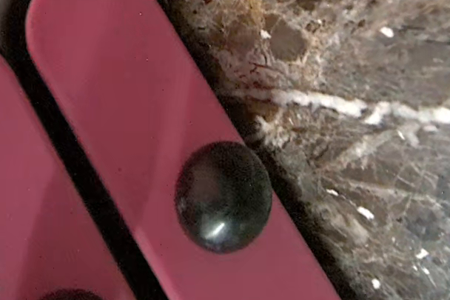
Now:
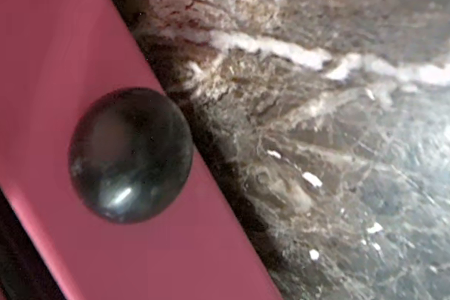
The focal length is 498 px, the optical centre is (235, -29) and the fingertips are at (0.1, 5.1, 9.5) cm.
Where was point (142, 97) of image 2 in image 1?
[228, 148]
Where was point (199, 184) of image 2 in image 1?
[280, 223]
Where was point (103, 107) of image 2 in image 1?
[199, 157]
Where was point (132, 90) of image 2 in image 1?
[221, 143]
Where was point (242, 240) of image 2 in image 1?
[318, 272]
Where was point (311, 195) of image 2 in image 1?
[367, 227]
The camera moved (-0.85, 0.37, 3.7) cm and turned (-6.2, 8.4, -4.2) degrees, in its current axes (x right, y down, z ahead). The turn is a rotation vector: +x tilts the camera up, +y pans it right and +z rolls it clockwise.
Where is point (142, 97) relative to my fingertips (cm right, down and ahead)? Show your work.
In image 1: (228, 148)
Lens distortion: small, but non-square pixels can throw off triangulation
Depth by eye ≈ 12.5 cm
Right of the camera ≈ -2.3 cm
Down from the camera ≈ 2.9 cm
From the fingertips = (right, down, depth) - fingertips = (-2.3, 2.9, 12.5) - (0.1, 5.1, 9.5) = (-2.4, -2.2, 3.0) cm
Between the fingers? no
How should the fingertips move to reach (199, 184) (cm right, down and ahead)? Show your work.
In image 1: (280, 223)
Lens distortion: small, but non-square pixels can throw off triangulation
Depth by eye ≈ 14.7 cm
Right of the camera ≈ -1.1 cm
Down from the camera ≈ 5.8 cm
From the fingertips = (right, down, depth) - fingertips = (-1.1, 5.8, 14.7) - (0.1, 5.1, 9.5) = (-1.2, 0.7, 5.2) cm
Between the fingers? no
